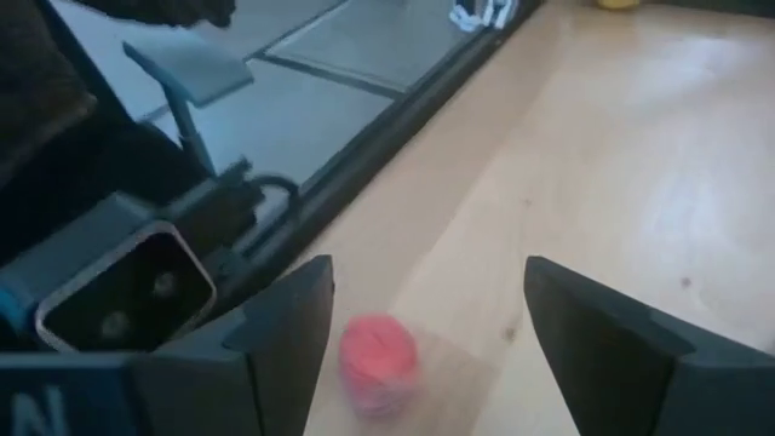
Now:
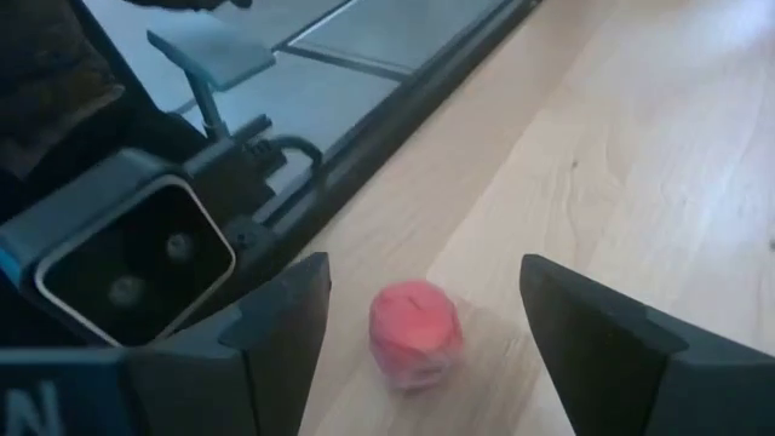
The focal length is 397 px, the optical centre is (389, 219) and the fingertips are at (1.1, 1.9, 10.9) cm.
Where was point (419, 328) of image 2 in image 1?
[381, 359]
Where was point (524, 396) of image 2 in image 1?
[473, 419]
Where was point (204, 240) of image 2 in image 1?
[187, 278]
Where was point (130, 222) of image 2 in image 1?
[122, 265]
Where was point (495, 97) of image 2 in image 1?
[462, 132]
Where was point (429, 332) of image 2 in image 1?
[389, 362]
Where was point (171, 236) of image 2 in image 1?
[158, 276]
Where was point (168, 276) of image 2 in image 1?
[153, 311]
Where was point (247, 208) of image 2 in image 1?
[228, 240]
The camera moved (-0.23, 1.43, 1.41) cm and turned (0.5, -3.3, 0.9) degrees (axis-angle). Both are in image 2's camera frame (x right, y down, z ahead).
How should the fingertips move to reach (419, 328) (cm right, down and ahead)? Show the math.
Match in image 1: (381, 359)
Lens distortion: small
Without the rotation = (381, 359) rotated by (-0.5, 3.3, -0.9) degrees = (406, 363)
Parallax in y = 363 - 328 = 35 px
Pixels from centre = 363 - 219 = 144 px
Depth = (focal length * move down - pixels from centre * move ahead) / parallax = (397 * 1.43 - 144 * 1.41) / 35 = (567.71 - 203.04) / 35 = 364.67 / 35 = 10.4 cm
Right of the camera = (x - centre x) * depth / focal length = (419 - 389) * 10.4 / 397 = 0.8 cm
Down from the camera = (y - centre y) * depth / focal length = (328 - 219) * 10.4 / 397 = 2.9 cm
Offset = (right, down, depth) - fingertips = (0.8, 2.9, 10.4) - (1.1, 1.9, 10.9) = (-0.3, 1.0, -0.5) cm
If I closed now, would that point be between the fingertips? yes
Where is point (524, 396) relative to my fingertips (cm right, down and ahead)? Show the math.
Match in image 1: (473, 419)
Lens distortion: small
Without the rotation = (473, 419) rotated by (-0.5, 3.3, -0.9) degrees = (501, 425)
Parallax in y = 425 - 396 = 29 px
Pixels from centre = 425 - 219 = 206 px
Depth = (focal length * move down - pixels from centre * move ahead) / parallax = (397 * 1.43 - 206 * 1.41) / 29 = (567.71 - 290.46) / 29 = 277.25 / 29 = 9.6 cm
Right of the camera = (x - centre x) * depth / focal length = (524 - 389) * 9.6 / 397 = 3.3 cm
Down from the camera = (y - centre y) * depth / focal length = (396 - 219) * 9.6 / 397 = 4.3 cm
Offset = (right, down, depth) - fingertips = (3.3, 4.3, 9.6) - (1.1, 1.9, 10.9) = (2.2, 2.4, -1.3) cm
If I closed now, would that point be between the fingertips? no
